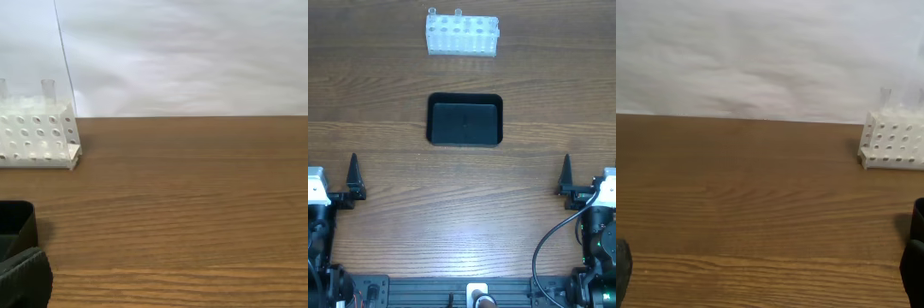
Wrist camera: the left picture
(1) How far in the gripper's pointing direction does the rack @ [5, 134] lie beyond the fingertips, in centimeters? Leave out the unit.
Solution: 29.6
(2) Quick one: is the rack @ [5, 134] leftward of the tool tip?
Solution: Yes
